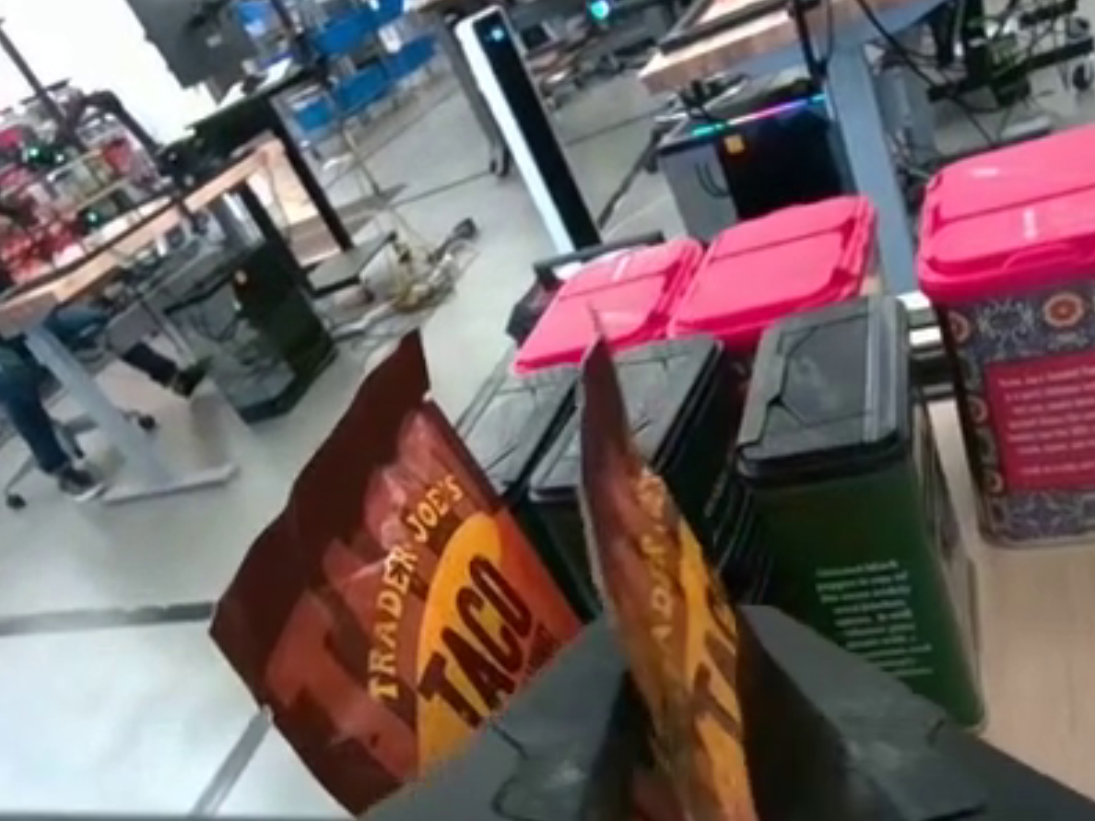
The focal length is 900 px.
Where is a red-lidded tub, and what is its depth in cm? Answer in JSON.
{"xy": [1041, 219], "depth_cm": 19.1}
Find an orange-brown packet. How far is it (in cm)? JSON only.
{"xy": [678, 604], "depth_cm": 10.2}
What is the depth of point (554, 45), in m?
4.911
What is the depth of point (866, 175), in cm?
192.8
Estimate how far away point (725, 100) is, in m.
2.211
